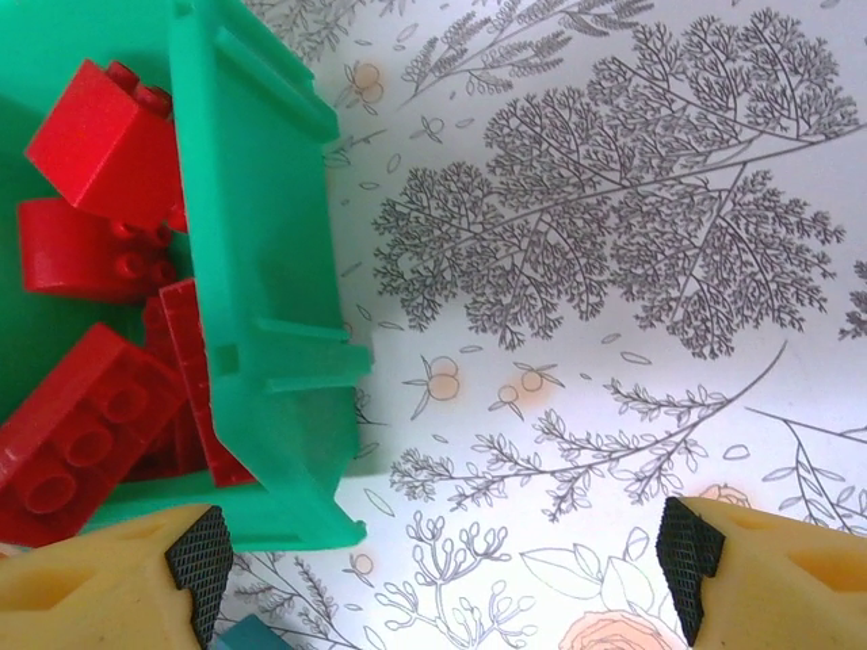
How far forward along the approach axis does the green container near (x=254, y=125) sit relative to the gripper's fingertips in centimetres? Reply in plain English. 8.8 centimetres from the fingertips.
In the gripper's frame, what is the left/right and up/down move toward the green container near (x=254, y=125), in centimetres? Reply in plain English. It's 5.2 centimetres left and 6.0 centimetres up.
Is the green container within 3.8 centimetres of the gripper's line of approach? No.
